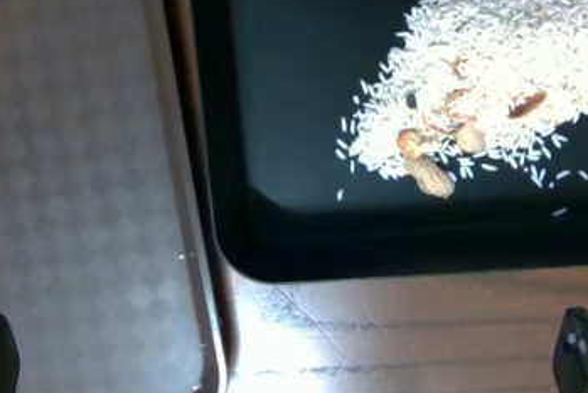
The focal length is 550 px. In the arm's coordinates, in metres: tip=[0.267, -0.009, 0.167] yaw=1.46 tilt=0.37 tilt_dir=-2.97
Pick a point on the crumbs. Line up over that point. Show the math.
Crumbs: pixel (565, 44)
Going straight down, the gripper lands at: (314, 203)
Error right in the picture ≈ 0.113 m
Error up in the picture ≈ 0.076 m
Picture right, in the arm's axes = (cos(yaw), sin(yaw)) = (cos(1.46), sin(1.46)) = (0.111, 0.994)
Picture up, in the arm's axes = (-sin(yaw), cos(yaw)) = (-0.994, 0.111)
Move = error right * picture right + error up * picture up = 0.113 * (0.111, 0.994) + 0.076 * (-0.994, 0.111) = (-0.063, 0.121) m
New position = tip + move = (0.267, -0.009) + (-0.063, 0.121) = (0.204, 0.112) m
Length of the move = sqrt((-0.063)^2 + 0.121^2) = 0.136 m
Lined up already (within 0.02 m)? 0.136 >= 0.02, so no
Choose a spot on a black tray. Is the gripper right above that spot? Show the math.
Black tray: pixel (245, 112)
Going straight down, the gripper lands at: (314, 203)
Error right in the picture ≈ -0.035 m
Error up in the picture ≈ 0.044 m
Picture right, in the arm's axes = (cos(yaw), sin(yaw)) = (cos(1.46), sin(1.46)) = (0.111, 0.994)
Picture up, in the arm's axes = (-sin(yaw), cos(yaw)) = (-0.994, 0.111)
Move = error right * picture right + error up * picture up = -0.035 * (0.111, 0.994) + 0.044 * (-0.994, 0.111) = (-0.048, -0.030) m
New position = tip + move = (0.267, -0.009) + (-0.048, -0.030) = (0.219, -0.039) m
Length of the move = sqrt((-0.048)^2 + (-0.030)^2) = 0.057 m
Lined up (within 0.02 m)? 0.057 >= 0.02, so no
